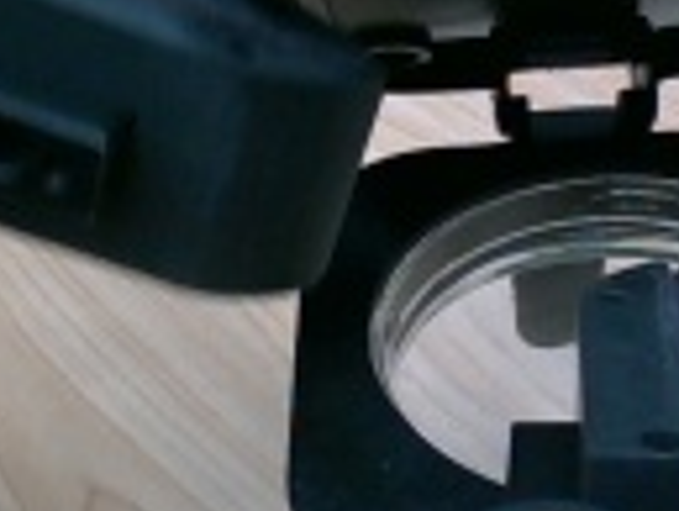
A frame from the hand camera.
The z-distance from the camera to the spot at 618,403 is 8.4 centimetres.
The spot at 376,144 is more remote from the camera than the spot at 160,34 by 21.8 centimetres.
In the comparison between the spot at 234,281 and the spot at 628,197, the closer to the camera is the spot at 234,281.
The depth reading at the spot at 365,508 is 9.6 centimetres.
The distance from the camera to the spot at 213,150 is 9.7 centimetres.
